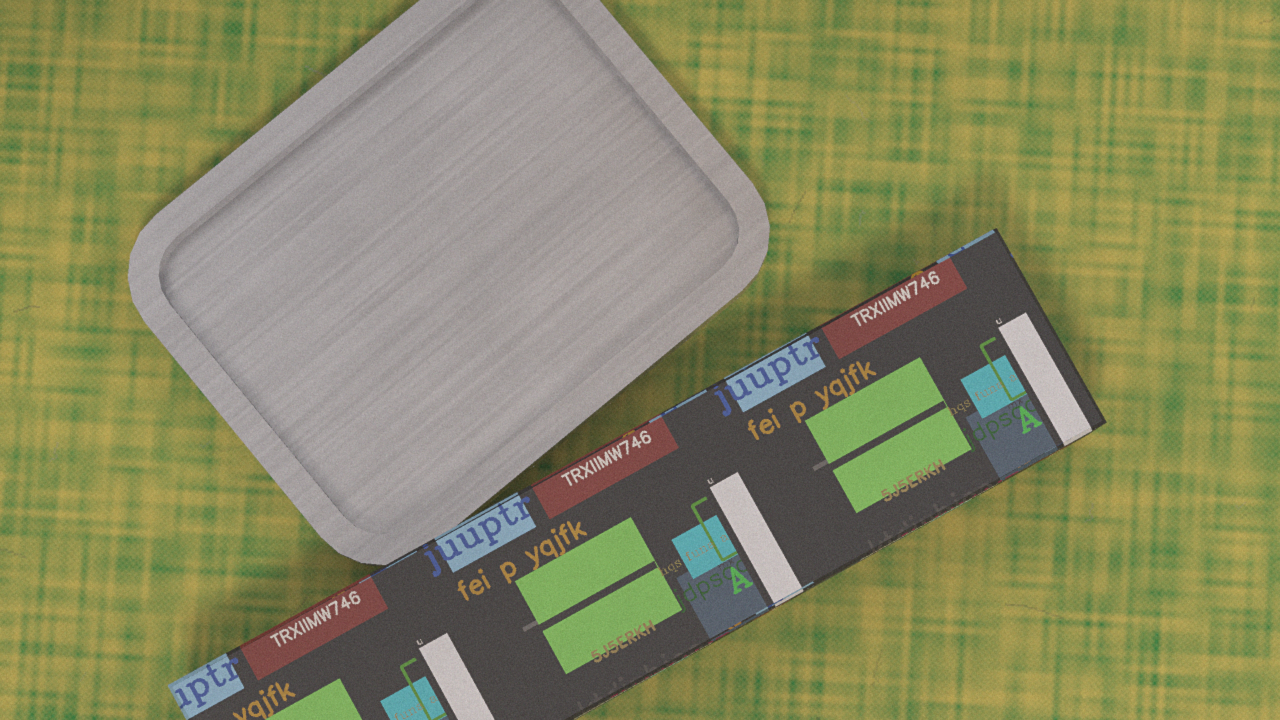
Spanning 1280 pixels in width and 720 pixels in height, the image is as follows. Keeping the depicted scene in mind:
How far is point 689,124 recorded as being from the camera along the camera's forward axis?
86.0cm

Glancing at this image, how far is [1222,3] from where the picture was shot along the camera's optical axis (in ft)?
2.87

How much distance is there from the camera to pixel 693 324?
2.808 ft

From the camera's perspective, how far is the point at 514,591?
0.83 metres

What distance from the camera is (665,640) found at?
825 mm

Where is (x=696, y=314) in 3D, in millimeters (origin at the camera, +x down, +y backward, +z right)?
(-10, -856, 12)

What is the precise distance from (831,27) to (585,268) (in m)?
0.08

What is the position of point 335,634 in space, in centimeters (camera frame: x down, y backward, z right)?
(5.8, -82.5, -6.4)

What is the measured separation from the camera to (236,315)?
865 mm

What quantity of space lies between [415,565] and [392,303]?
68mm

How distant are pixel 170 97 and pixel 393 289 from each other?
0.07 meters

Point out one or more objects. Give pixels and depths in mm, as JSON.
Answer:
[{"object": "box", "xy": [687, 517], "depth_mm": 827}]

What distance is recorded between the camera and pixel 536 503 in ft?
2.71

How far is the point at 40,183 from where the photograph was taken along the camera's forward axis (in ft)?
2.86

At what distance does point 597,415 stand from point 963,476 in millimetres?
87
